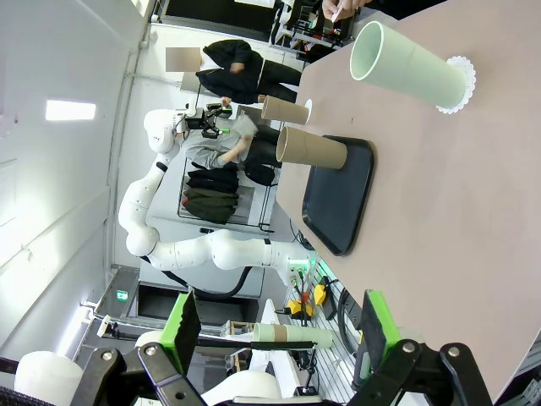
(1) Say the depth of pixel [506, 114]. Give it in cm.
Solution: 28.6 cm
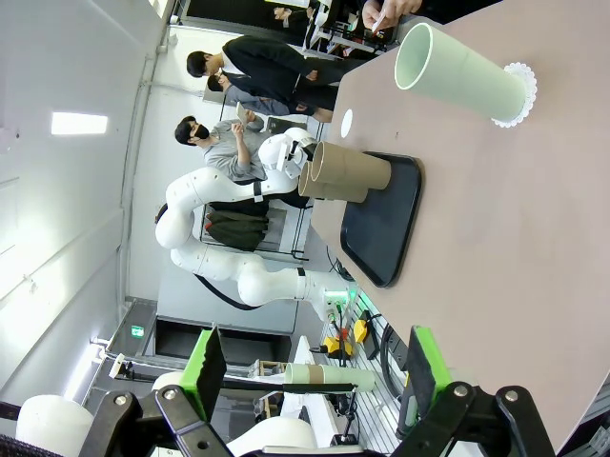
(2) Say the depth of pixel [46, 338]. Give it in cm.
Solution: 234.1 cm
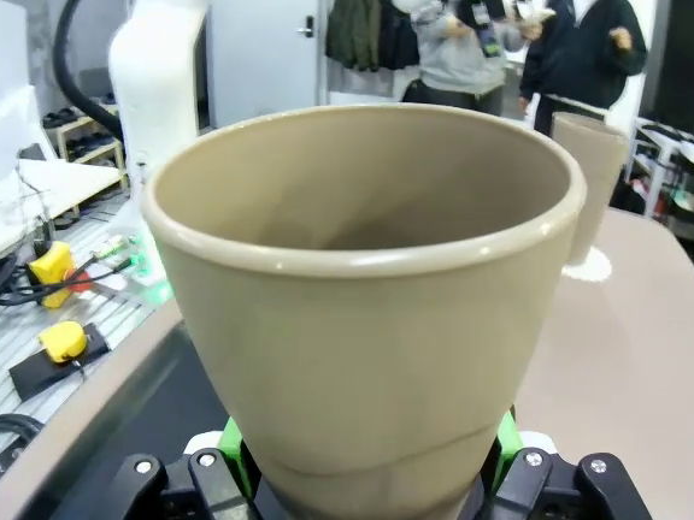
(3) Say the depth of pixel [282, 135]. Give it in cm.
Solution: 10.8 cm
